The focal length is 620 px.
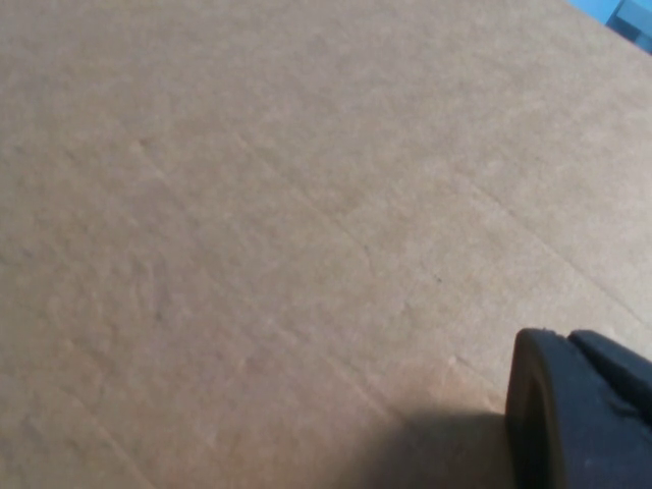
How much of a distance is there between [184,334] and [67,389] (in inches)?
0.86

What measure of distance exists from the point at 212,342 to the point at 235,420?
0.051 ft

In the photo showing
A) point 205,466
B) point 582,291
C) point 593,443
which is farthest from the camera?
point 582,291

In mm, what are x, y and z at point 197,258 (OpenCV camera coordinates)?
(-25, 1, 127)

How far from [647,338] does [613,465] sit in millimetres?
80

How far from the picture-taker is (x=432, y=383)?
0.398 feet

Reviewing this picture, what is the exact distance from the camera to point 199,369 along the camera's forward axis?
113 mm

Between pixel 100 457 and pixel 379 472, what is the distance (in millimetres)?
47

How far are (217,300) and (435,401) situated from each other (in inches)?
1.85

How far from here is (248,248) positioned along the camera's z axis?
0.131 m

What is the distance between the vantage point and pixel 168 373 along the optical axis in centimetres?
11.2

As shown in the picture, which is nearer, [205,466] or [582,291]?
[205,466]

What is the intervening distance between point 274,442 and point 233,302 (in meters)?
0.029

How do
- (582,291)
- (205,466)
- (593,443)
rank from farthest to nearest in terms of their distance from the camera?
(582,291)
(205,466)
(593,443)

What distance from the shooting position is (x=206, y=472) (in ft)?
0.342

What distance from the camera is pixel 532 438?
101mm

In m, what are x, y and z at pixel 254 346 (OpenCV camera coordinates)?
(-0.013, 0.018, 0.118)

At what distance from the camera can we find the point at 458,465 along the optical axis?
0.113 meters

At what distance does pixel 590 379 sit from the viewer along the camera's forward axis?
3.70 inches

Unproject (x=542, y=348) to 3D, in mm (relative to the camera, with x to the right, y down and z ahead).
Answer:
(37, 16, 103)

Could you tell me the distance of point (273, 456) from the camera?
0.352 ft

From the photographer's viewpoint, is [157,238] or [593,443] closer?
[593,443]

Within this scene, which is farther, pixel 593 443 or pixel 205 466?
pixel 205 466
